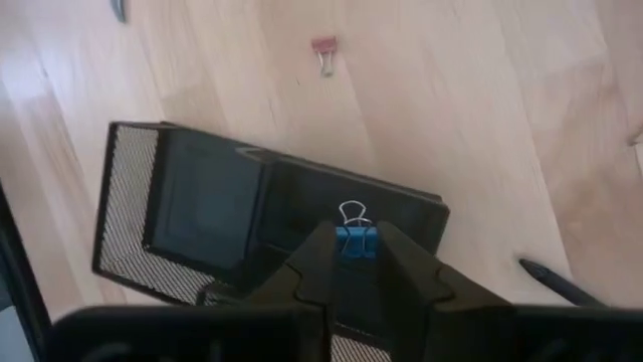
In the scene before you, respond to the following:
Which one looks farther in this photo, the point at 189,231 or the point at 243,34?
the point at 189,231

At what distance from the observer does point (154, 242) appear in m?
0.26

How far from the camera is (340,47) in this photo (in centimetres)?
21.0

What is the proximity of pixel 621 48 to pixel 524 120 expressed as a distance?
0.06 m

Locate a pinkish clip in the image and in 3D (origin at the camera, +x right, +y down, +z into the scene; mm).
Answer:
(324,50), at (2, -84, 213)

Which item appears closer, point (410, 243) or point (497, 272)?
point (410, 243)

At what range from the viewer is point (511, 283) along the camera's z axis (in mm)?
205

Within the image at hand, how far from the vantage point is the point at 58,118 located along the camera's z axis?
0.890 ft

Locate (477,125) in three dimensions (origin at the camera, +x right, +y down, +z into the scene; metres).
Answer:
(0.096, -0.033, 0.198)

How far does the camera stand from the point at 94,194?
10.75 inches

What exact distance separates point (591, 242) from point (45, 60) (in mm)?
418

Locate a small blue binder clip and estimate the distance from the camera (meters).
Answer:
[354, 239], 0.102 meters

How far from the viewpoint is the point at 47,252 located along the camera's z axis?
295 mm

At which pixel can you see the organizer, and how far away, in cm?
[201, 217], 24.8 cm

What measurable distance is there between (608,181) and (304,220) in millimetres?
177

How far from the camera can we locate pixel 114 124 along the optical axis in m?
0.20

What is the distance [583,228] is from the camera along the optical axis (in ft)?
0.63

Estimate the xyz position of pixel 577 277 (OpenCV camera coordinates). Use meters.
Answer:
(0.156, 0.059, 0.196)

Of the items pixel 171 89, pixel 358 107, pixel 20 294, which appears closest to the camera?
pixel 358 107

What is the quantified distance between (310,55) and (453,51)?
89 millimetres
